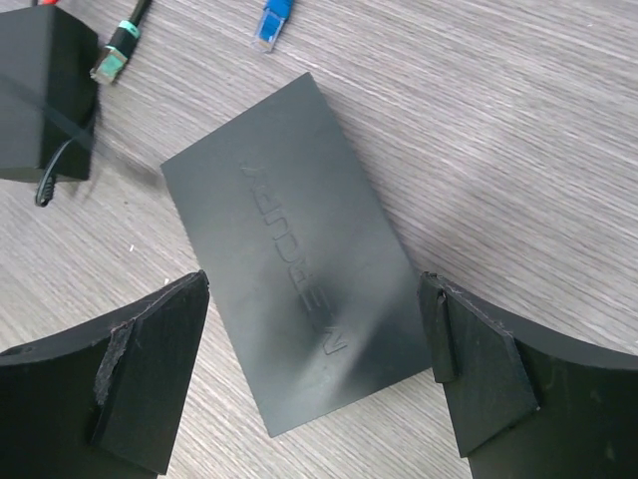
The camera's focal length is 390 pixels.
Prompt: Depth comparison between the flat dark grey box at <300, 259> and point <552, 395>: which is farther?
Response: The flat dark grey box at <300, 259>

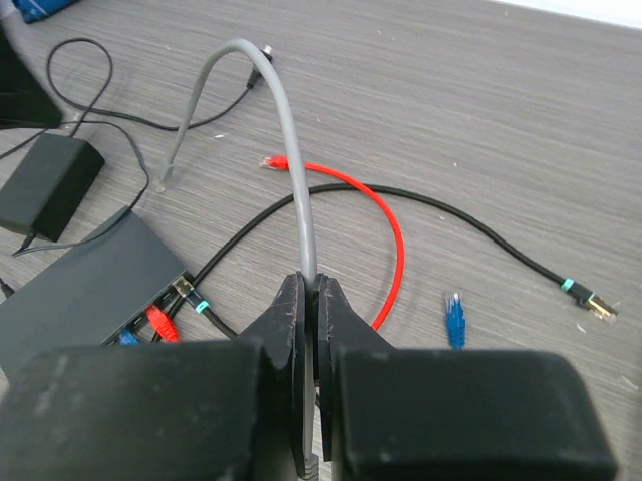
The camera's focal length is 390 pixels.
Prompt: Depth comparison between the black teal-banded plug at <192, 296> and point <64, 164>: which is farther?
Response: Point <64, 164>

